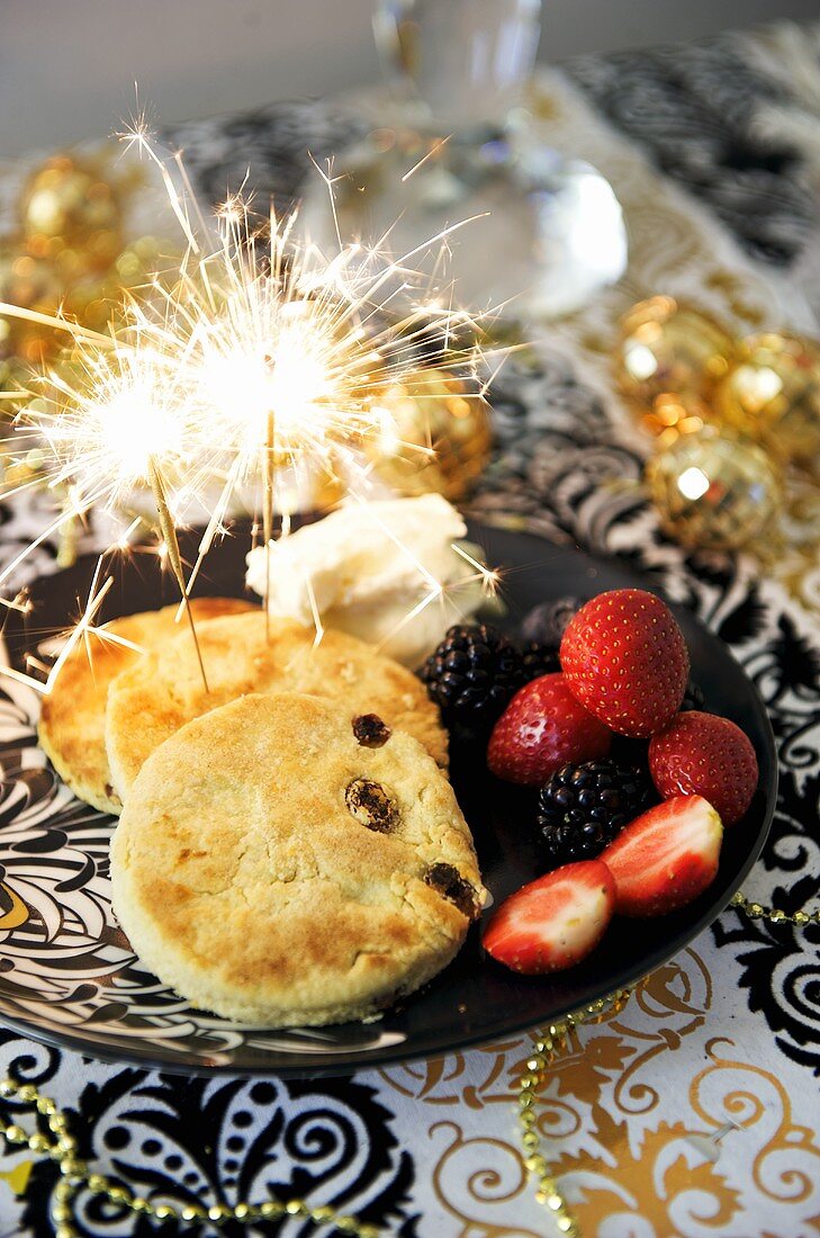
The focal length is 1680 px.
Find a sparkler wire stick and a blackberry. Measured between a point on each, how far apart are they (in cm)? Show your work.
Sparkler wire stick: at (173, 553), depth: about 34.9 cm
Blackberry: at (588, 808), depth: about 34.0 cm
Gap across the image: about 10.0 cm
Depth gap = 34.9 - 34.0 = 0.9 cm
Total distance = sqrt(gap across the image^2 + depth gap^2) = sqrt(10.0^2 + 0.9^2) = 10.0 cm
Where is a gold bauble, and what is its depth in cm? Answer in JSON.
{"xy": [431, 434], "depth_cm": 45.8}
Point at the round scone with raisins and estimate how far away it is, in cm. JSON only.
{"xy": [294, 864], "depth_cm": 32.1}
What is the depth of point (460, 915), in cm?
32.1
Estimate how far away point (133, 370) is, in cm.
34.8
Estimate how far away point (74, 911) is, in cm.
33.3
